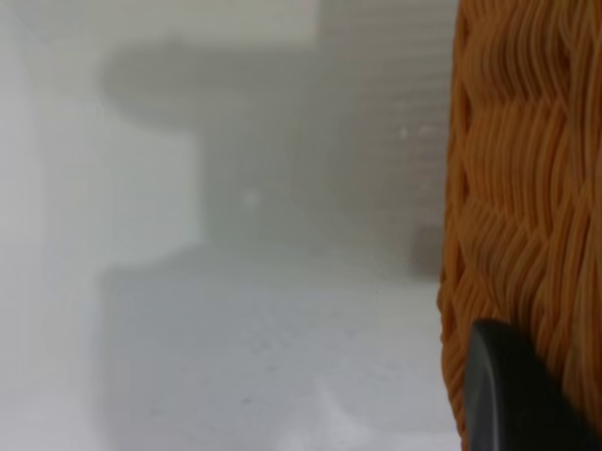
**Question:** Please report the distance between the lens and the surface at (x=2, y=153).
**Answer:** roughly 20.4 cm

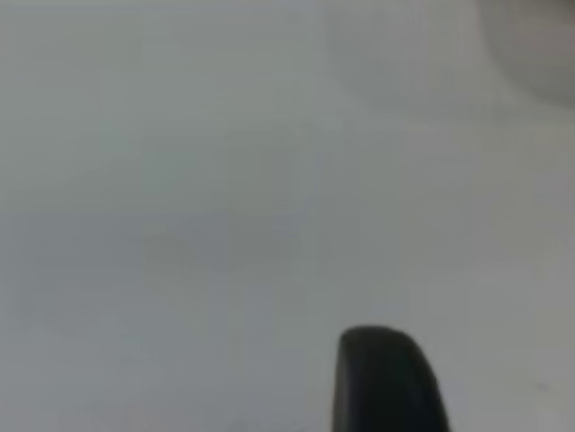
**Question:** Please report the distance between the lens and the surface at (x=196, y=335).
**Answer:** roughly 44.0 cm

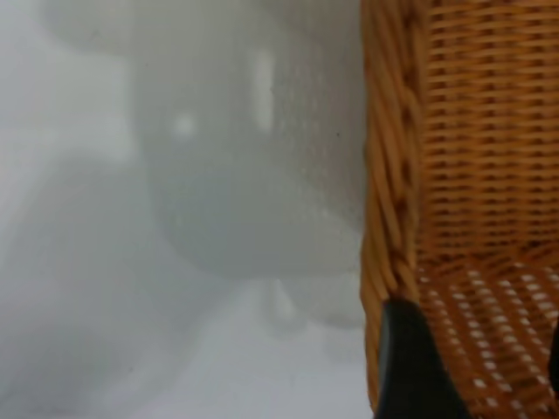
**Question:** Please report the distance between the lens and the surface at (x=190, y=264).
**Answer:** roughly 23.9 cm

